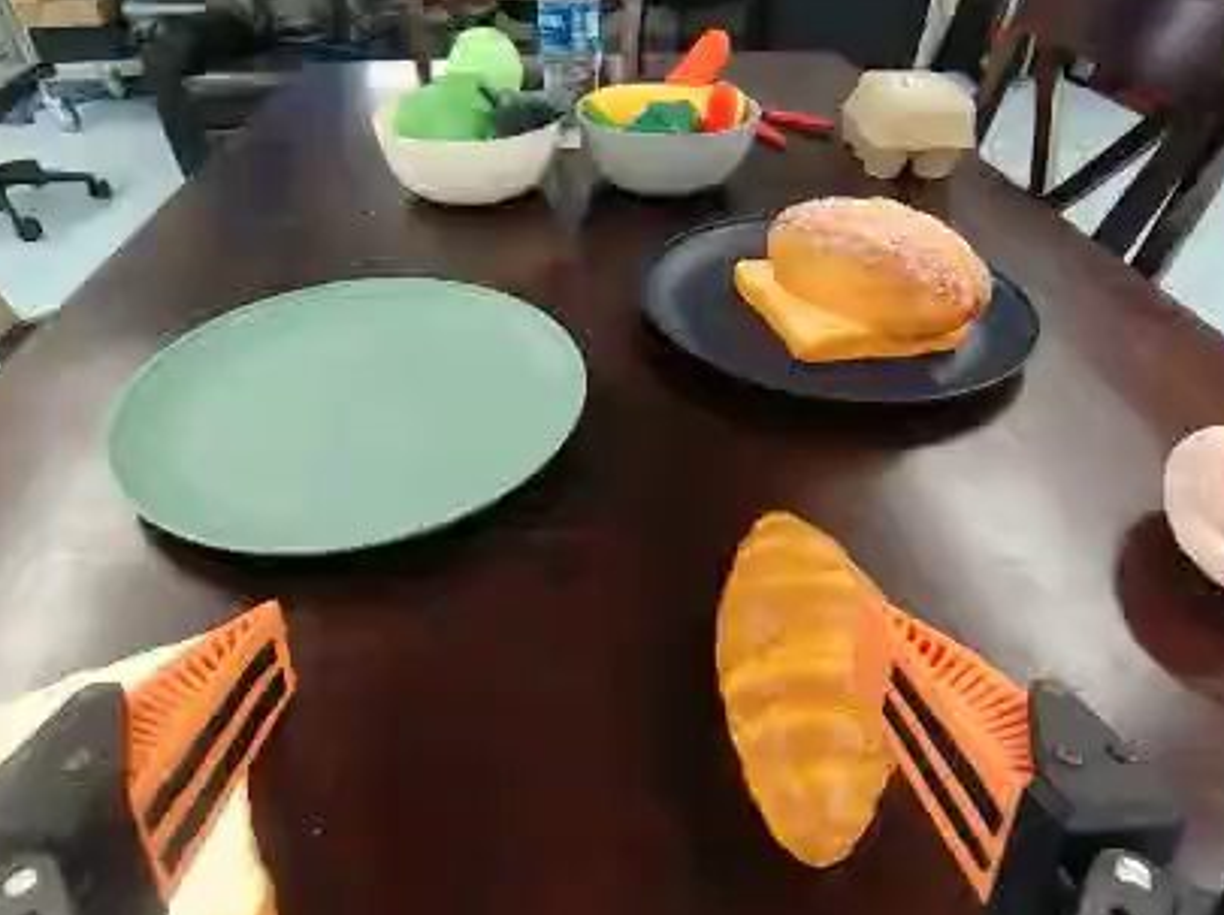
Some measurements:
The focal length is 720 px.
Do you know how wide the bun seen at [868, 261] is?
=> ~2.7 inches
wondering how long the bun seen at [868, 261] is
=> ~5.0 inches
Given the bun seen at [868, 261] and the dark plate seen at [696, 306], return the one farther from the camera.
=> the dark plate
